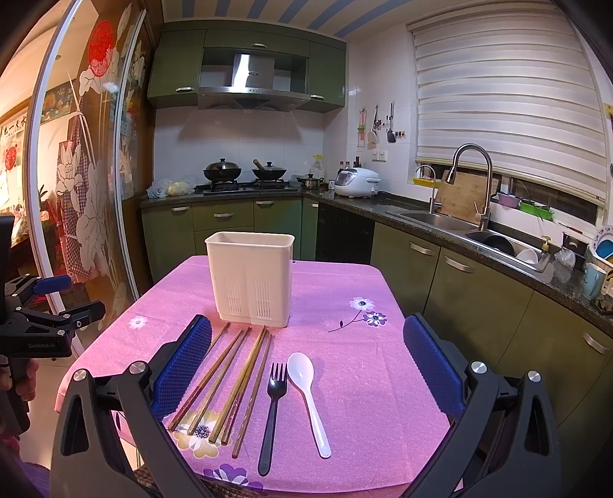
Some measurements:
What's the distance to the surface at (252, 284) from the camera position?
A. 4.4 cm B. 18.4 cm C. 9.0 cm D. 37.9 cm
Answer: D. 37.9 cm
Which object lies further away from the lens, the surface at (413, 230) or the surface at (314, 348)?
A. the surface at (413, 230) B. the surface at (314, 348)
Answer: A. the surface at (413, 230)
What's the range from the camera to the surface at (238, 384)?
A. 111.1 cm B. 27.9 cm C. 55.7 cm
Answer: B. 27.9 cm
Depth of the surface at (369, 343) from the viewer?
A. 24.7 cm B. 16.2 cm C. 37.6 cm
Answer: C. 37.6 cm
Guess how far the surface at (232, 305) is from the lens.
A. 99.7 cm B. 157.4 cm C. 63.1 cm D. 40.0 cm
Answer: D. 40.0 cm
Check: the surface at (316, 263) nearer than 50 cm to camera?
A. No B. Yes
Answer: A. No
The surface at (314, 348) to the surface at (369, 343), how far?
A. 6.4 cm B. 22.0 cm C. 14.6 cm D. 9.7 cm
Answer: D. 9.7 cm
